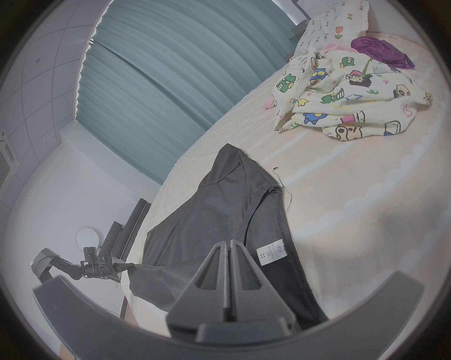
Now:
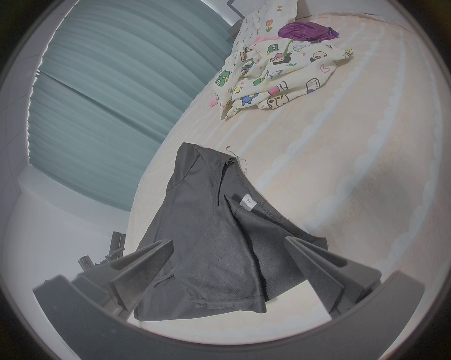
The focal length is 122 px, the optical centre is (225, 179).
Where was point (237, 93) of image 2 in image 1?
[301, 106]
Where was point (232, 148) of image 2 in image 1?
[280, 173]
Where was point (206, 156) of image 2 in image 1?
[248, 170]
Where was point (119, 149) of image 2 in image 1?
[165, 126]
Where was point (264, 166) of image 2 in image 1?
[311, 215]
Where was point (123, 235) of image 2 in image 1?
[148, 204]
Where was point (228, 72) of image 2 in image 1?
[294, 78]
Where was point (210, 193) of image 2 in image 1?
[241, 214]
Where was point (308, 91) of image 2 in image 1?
[385, 132]
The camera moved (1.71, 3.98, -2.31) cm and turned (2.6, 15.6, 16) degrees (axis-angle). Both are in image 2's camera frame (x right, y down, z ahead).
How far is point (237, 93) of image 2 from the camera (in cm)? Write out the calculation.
Match in image 1: (301, 106)
Lens distortion: too large to triangulate
Depth by eye ≈ 22.8 cm
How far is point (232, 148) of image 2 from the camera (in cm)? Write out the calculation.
Match in image 1: (280, 173)
Lens distortion: small
With the camera's turn undone = (280, 173) rotated by (-2.6, -15.6, -16) degrees = (241, 169)
Disparity in y = 169 - 148 = 21 px
Pixels from centre = 169 - 179 = -10 px
Depth = (focal length × move down - pixels from centre × move ahead) / disparity = (122 × 3.98 - (-10) × (-2.31)) / 21 = (485.56 - 23.1) / 21 = 462.46 / 21 = 22.0 cm
